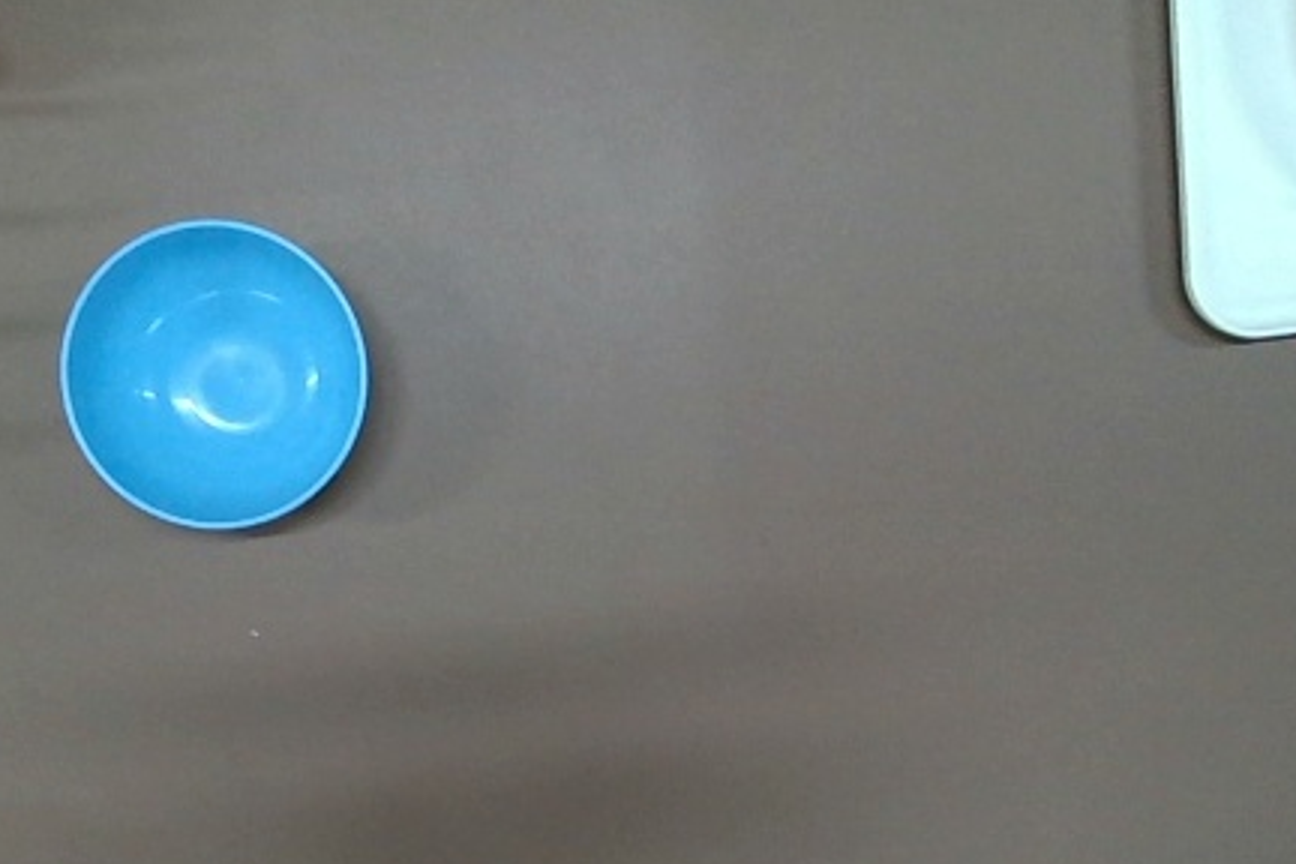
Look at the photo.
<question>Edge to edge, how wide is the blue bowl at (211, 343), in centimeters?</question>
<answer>Best guess: 13.4 cm.</answer>
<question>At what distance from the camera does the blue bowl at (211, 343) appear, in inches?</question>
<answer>Roughly 21.5 in.</answer>
